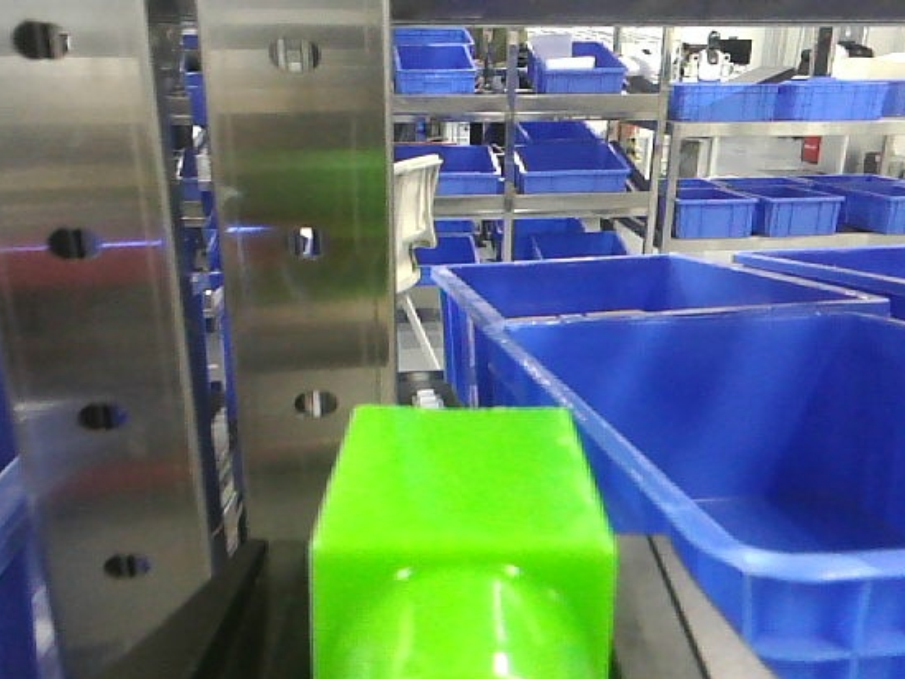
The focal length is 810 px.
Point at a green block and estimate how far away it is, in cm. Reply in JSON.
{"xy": [457, 495], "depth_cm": 9.5}
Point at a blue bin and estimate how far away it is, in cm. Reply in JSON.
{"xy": [826, 430], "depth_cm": 67.5}
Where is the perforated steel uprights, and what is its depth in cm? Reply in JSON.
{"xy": [290, 246], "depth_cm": 22.8}
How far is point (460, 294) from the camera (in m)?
0.768
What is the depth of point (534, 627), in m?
0.082
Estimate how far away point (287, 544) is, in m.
0.115
